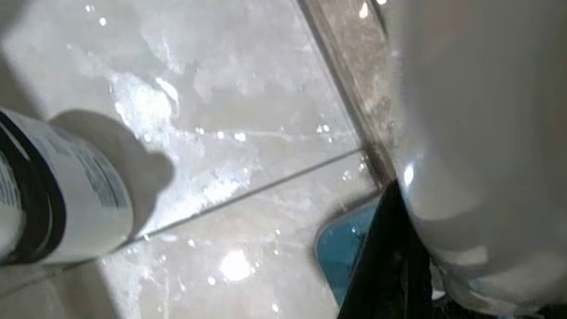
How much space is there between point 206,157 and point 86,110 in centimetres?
9.1

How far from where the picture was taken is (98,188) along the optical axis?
1.339ft

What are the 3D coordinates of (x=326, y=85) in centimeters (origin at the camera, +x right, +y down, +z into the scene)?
(3.5, -5.7, 48.7)

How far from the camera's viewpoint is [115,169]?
48.0cm

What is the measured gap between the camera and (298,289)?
1.544 ft

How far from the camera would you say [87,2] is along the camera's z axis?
0.50 meters

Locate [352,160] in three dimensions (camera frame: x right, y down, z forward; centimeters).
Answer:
(5.5, 0.2, 48.1)

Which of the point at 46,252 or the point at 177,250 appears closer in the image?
the point at 46,252

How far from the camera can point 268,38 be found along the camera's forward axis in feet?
1.62

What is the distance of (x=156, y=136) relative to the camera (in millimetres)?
484

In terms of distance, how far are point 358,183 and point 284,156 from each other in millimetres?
60

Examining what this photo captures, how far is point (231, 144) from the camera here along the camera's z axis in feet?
1.59

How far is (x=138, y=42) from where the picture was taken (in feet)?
1.62

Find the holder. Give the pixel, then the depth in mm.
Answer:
(338,245), 313 mm

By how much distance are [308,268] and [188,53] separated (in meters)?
0.19

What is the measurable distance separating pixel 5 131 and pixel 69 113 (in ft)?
0.57

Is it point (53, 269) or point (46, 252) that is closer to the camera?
point (46, 252)
